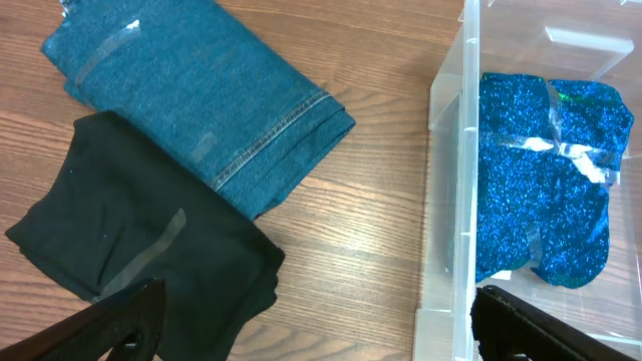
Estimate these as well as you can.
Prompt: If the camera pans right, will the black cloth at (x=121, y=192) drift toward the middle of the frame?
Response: no

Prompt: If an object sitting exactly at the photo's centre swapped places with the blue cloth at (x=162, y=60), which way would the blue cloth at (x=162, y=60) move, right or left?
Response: right

